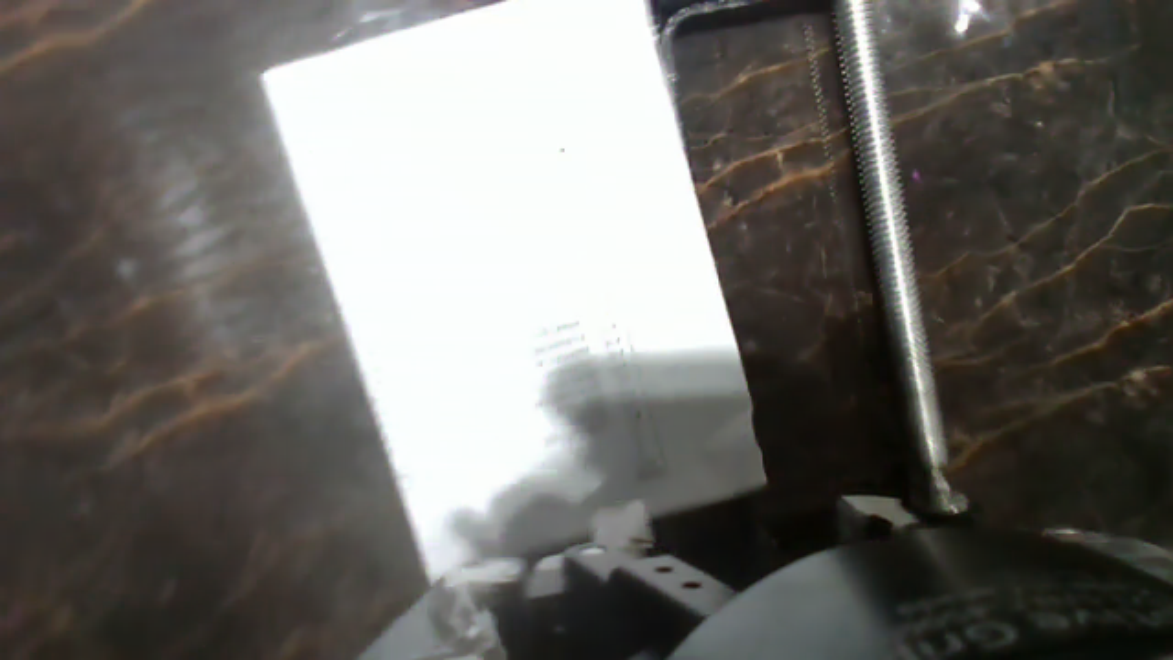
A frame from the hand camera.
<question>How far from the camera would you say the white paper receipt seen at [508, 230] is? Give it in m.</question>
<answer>0.339 meters from the camera.</answer>
